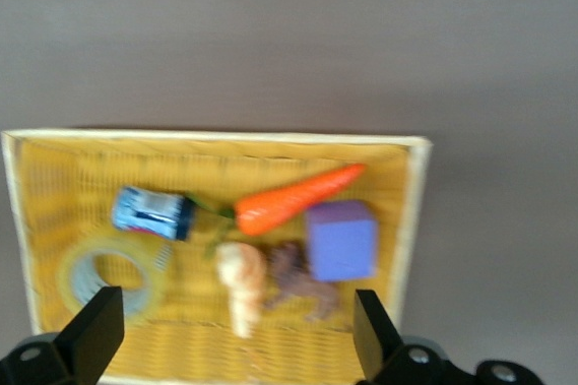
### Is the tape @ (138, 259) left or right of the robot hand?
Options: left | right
left

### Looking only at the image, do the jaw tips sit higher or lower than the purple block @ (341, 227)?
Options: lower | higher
lower

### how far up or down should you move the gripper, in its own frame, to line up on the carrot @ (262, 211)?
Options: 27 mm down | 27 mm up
27 mm down

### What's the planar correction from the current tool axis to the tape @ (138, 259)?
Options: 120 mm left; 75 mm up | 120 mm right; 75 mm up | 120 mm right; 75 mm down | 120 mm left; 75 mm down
120 mm left; 75 mm down

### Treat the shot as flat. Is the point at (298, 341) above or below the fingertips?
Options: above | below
below

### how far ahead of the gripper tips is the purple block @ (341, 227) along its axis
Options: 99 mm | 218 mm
218 mm

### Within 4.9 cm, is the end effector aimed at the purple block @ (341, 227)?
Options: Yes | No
No

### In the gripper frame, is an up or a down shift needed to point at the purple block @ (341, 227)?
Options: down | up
down

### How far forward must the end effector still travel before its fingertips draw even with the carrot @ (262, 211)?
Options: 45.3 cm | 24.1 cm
24.1 cm

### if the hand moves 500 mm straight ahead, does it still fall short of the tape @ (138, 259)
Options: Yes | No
No

